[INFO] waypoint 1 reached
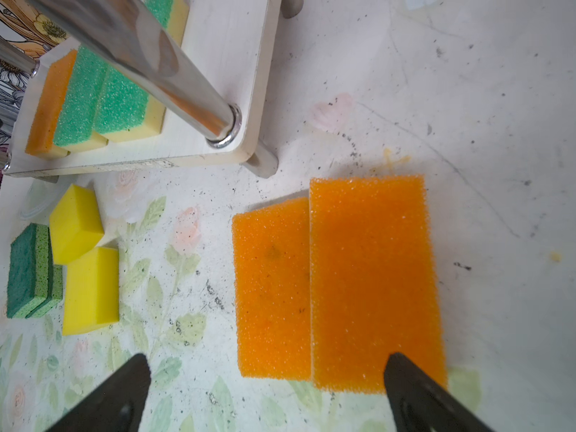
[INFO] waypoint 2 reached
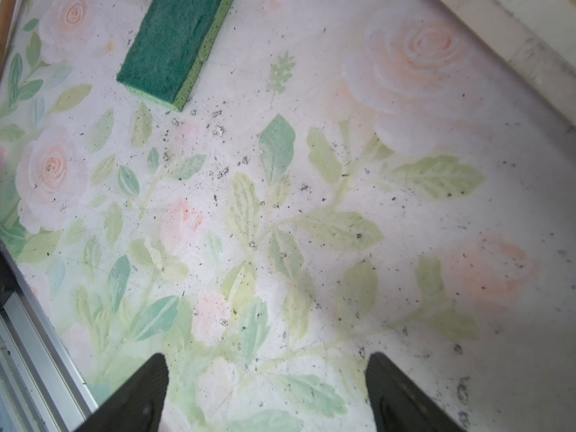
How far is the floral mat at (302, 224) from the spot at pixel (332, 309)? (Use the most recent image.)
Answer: Around 6.1 cm.
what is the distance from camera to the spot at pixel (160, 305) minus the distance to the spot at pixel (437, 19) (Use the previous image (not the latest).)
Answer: Around 5.1 cm.
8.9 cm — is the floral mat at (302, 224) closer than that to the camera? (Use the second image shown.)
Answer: No.
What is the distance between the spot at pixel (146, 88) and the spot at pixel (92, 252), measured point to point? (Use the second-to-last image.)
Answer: Around 25.3 cm.
